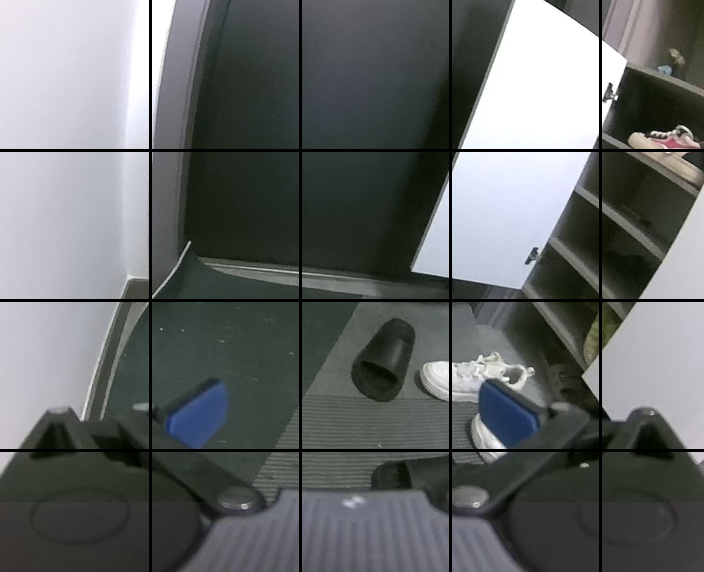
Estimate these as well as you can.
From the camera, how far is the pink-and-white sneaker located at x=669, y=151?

Approx. 625mm.

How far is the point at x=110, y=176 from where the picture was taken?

Approx. 627mm.

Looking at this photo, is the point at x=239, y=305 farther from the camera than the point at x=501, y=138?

Yes.

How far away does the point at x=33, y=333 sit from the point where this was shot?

Approx. 372mm.

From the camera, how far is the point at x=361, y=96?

Approx. 913mm.

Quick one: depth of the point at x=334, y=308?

Approx. 1069mm.

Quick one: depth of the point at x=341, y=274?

Approx. 1197mm.

